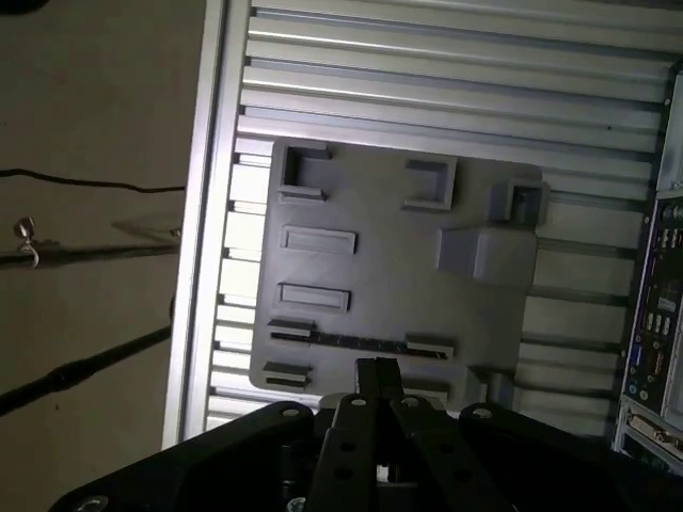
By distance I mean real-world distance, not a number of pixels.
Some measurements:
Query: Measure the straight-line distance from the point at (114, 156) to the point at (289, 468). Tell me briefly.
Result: That's roughly 123.7 cm.
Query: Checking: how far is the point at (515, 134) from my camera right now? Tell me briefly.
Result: Around 33.8 cm.
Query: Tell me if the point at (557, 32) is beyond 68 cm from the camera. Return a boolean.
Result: false
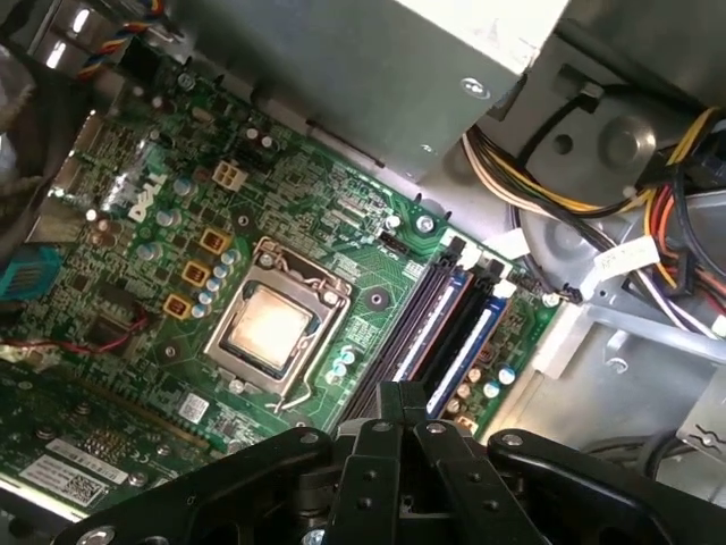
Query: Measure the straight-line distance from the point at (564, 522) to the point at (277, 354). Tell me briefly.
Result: That's roughly 15.0 cm.
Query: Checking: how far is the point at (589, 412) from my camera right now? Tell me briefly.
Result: Around 24.4 cm.
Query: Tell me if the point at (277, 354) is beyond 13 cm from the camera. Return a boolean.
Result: true
